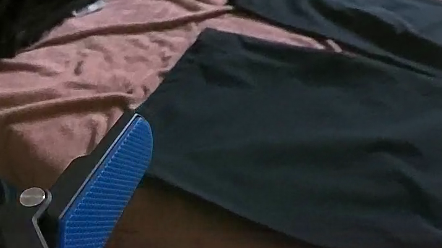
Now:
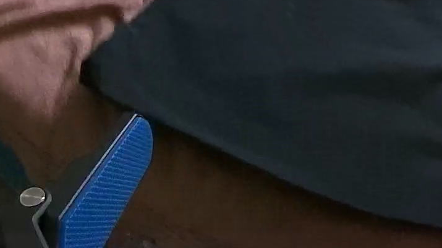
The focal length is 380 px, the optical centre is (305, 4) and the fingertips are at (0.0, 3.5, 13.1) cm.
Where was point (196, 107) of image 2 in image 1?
[184, 170]
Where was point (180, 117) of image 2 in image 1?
[174, 177]
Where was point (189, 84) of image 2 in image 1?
[180, 154]
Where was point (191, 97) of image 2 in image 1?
[181, 163]
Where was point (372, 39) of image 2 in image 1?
[321, 120]
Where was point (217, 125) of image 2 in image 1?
[199, 182]
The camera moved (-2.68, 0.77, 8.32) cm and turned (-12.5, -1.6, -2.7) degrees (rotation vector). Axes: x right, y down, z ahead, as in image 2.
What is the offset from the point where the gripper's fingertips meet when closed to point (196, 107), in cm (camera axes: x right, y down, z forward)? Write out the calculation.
In image 1: (184, 170)
Lens distortion: too large to triangulate
Depth ≈ 18.1 cm
Right of the camera ≈ -5.5 cm
Down from the camera ≈ 5.2 cm
Offset = (right, down, depth) - fingertips = (-5.5, 5.2, 18.1) - (0.0, 3.5, 13.1) = (-5.5, 1.7, 5.0) cm
Is that point where the fingertips would close? no
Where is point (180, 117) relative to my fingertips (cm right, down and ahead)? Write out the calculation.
In image 1: (174, 177)
Lens distortion: too large to triangulate
Depth ≈ 17.1 cm
Right of the camera ≈ -6.0 cm
Down from the camera ≈ 5.5 cm
Offset = (right, down, depth) - fingertips = (-6.0, 5.5, 17.1) - (0.0, 3.5, 13.1) = (-6.0, 2.0, 4.0) cm
Is that point where the fingertips would close? no
